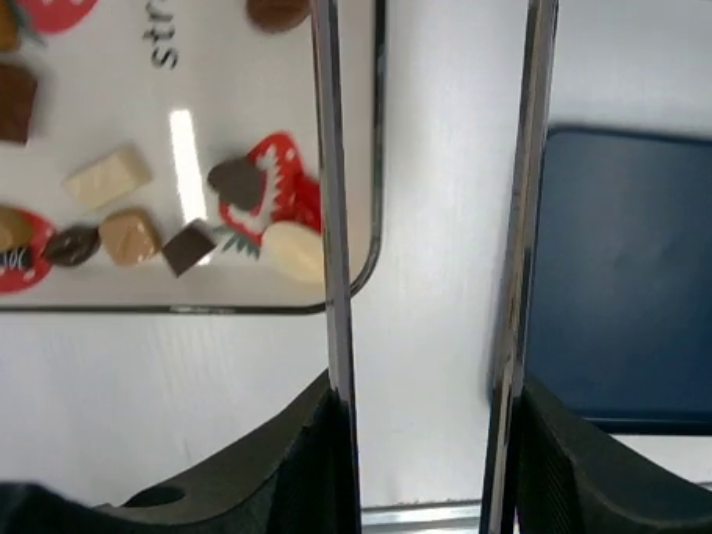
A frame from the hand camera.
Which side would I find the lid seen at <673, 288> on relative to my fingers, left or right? Right
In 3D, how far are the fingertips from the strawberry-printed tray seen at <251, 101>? 21.1 cm
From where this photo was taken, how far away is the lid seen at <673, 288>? 36.7 cm
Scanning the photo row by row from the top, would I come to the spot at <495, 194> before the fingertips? Yes
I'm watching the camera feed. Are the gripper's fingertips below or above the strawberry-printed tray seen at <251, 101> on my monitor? Below
